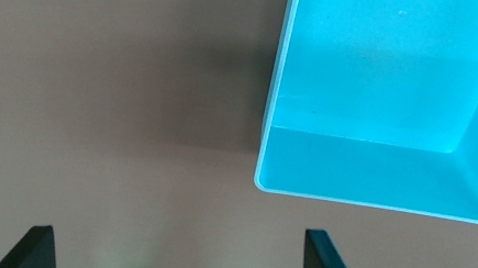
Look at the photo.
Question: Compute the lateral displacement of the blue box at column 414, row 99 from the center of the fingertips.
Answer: right 23.3cm

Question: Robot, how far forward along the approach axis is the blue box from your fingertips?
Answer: about 29.3cm

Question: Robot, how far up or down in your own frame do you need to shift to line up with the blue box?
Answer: up 1.0cm

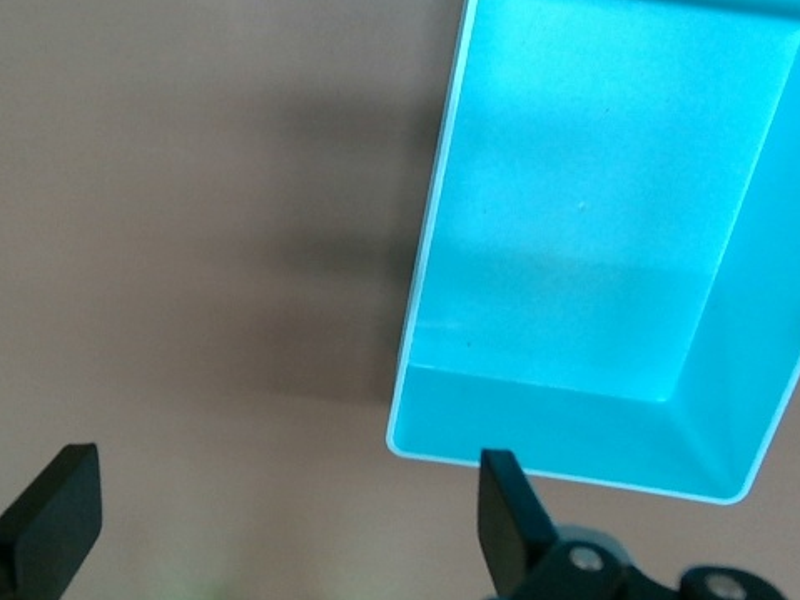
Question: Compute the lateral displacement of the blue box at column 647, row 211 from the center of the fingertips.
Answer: right 23.8cm

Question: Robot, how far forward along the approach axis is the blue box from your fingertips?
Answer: about 30.8cm

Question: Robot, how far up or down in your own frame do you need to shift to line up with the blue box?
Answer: up 3.8cm

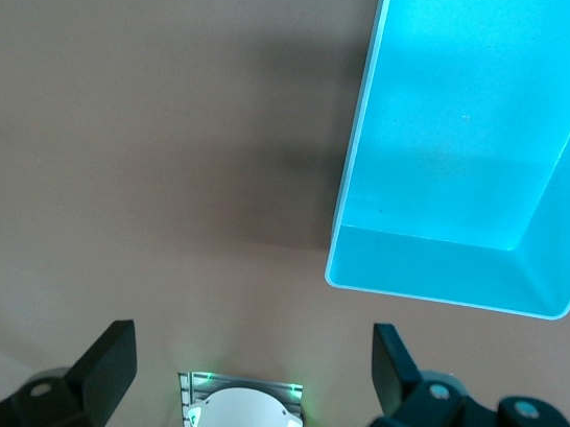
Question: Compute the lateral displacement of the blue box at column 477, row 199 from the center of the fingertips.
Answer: right 23.3cm

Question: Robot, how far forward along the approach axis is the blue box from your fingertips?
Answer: about 29.3cm

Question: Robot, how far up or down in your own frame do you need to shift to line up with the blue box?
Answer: up 1.0cm

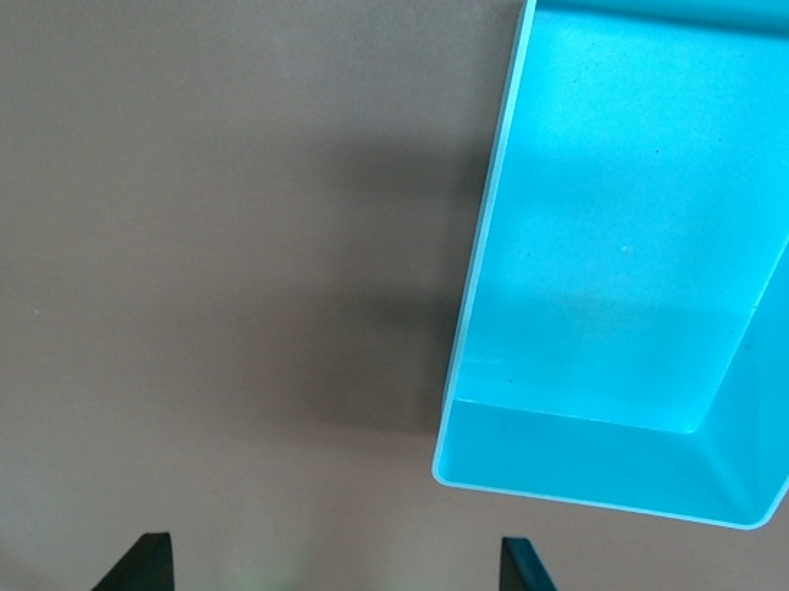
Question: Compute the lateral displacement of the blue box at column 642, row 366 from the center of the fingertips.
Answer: right 23.0cm

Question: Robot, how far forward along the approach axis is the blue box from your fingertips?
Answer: about 29.3cm

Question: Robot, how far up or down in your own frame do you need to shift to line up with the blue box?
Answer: up 1.0cm

